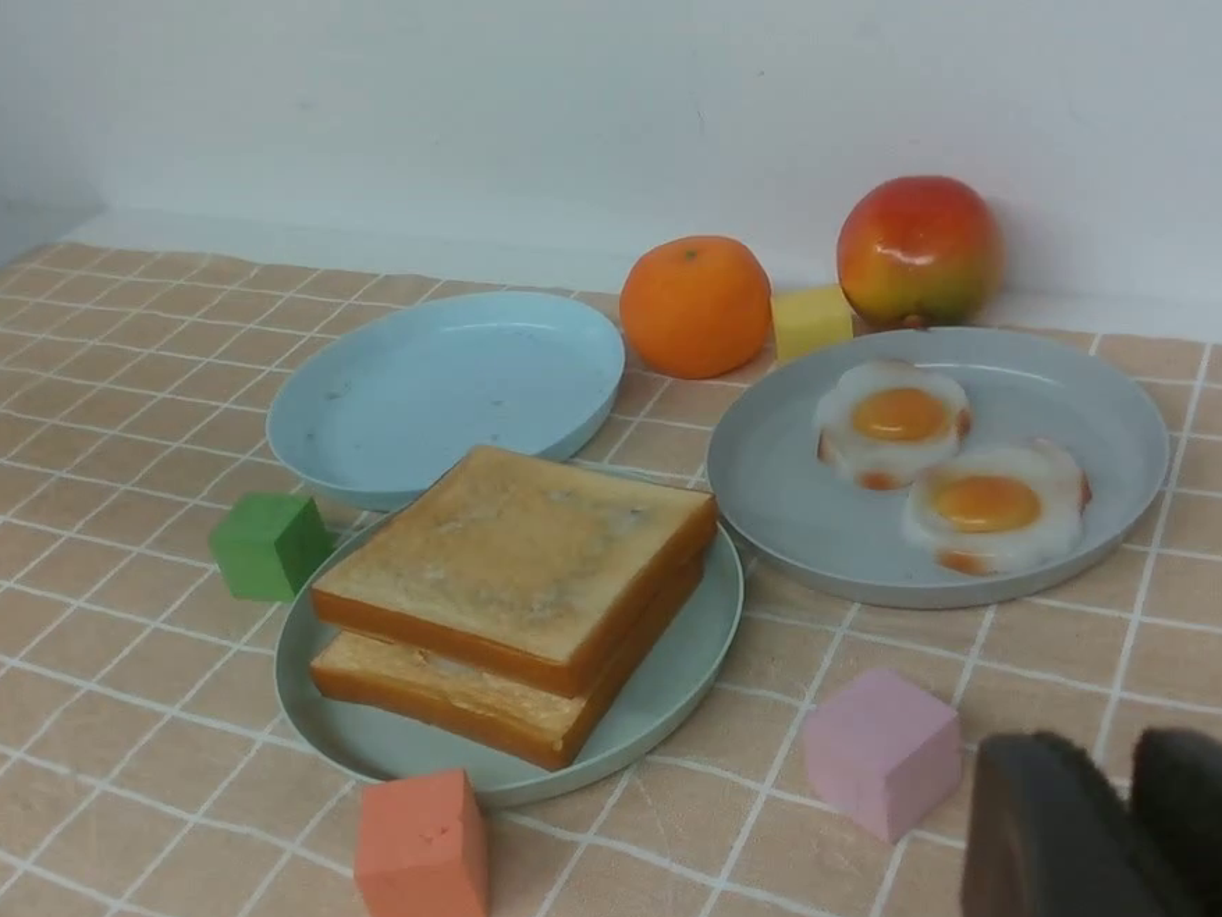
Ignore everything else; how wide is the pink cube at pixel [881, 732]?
approx. 5cm
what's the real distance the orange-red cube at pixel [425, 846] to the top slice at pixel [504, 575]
approx. 12cm
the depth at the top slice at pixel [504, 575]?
approx. 48cm
